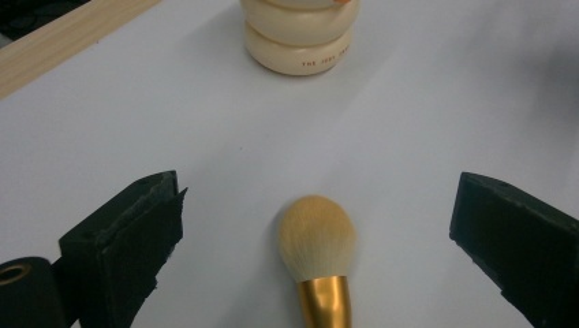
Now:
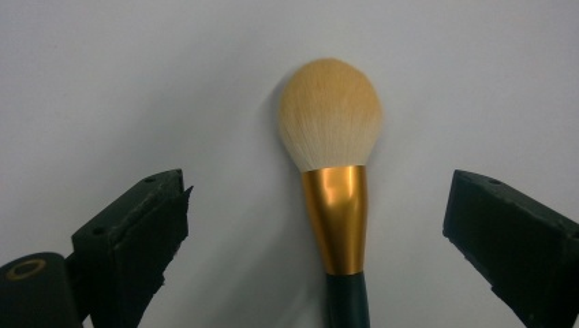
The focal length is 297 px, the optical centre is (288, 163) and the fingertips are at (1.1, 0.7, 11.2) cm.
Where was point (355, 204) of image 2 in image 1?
[341, 308]
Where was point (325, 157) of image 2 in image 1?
[315, 270]
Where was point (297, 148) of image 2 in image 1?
[293, 263]
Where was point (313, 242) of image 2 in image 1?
out of view
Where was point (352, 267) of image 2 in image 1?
out of view
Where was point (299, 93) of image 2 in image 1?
[293, 221]
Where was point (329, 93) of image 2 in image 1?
[315, 220]
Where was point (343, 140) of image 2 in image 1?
[327, 255]
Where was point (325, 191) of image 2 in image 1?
[317, 297]
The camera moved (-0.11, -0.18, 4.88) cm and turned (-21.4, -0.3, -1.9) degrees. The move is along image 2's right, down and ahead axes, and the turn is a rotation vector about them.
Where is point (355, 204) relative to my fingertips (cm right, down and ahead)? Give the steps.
Same point in image 1: (341, 308)
Lens distortion: small
With the camera's turn undone = (341, 308) rotated by (21.4, 0.3, 1.9) degrees = (335, 189)
Parallax in x = 335 − 355 = -20 px
Pixels from centre = 335 − 288 = 47 px
Depth = (focal length × move right − pixels from centre × move ahead) ÷ parallax = (297 × (-0.11) − 47 × 4.88) ÷ (-20) = (-32.67 − 229.36) ÷ (-20) = -262.03 ÷ (-20) = 13.1 cm
Right of the camera = (x − centre x) × depth ÷ focal length = (355 − 288) × 13.1 ÷ 297 = 3.0 cm
Down from the camera = (y − centre y) × depth ÷ focal length = (204 − 163) × 13.1 ÷ 297 = 1.8 cm
From the fingertips = (right, down, depth) − fingertips = (3.0, 1.8, 13.1) − (1.1, 0.7, 11.2) = (1.9, 1.1, 1.9) cm
Would closing now pinch that exact spot? maybe
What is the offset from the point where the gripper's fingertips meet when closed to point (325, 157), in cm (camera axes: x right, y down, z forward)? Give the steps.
Same point in image 1: (315, 270)
Lens distortion: small
With the camera's turn undone = (315, 270) rotated by (21.4, 0.3, 1.9) degrees = (313, 156)
Parallax in x = 313 − 325 = -12 px
Pixels from centre = 313 − 288 = 25 px
Depth = (focal length × move right − pixels from centre × move ahead) ÷ parallax = (297 × (-0.11) − 25 × 4.88) ÷ (-12) = (-32.67 − 122) ÷ (-12) = -154.67 ÷ (-12) = 12.9 cm
Right of the camera = (x − centre x) × depth ÷ focal length = (325 − 288) × 12.9 ÷ 297 = 1.6 cm
Down from the camera = (y − centre y) × depth ÷ focal length = (157 − 163) × 12.9 ÷ 297 = -0.3 cm
From the fingertips = (right, down, depth) − fingertips = (1.6, -0.3, 12.9) − (1.1, 0.7, 11.2) = (0.5, -1.0, 1.7) cm
Would closing now pinch that exact spot? no
